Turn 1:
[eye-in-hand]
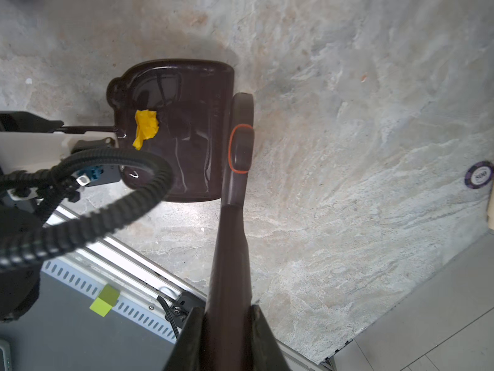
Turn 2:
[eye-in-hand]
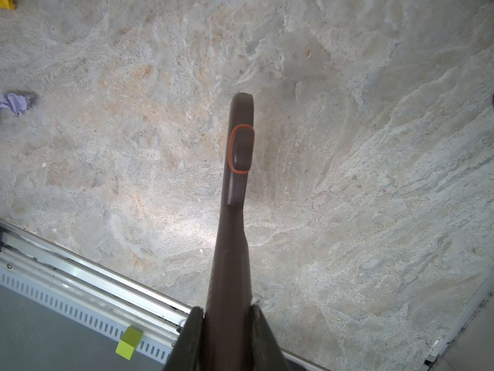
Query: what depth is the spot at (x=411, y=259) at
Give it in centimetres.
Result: 32.4
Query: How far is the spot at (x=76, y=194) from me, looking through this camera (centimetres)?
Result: 32.4
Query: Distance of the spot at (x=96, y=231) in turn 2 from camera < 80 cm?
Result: Yep
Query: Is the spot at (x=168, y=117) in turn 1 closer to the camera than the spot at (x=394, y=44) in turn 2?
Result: Yep
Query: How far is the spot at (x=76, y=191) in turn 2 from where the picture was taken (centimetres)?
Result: 32.3
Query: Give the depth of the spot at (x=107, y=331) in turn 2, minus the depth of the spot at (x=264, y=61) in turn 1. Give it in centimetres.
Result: 6.6
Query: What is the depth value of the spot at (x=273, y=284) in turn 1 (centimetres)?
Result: 38.4
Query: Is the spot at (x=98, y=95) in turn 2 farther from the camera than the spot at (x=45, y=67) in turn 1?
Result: Yep
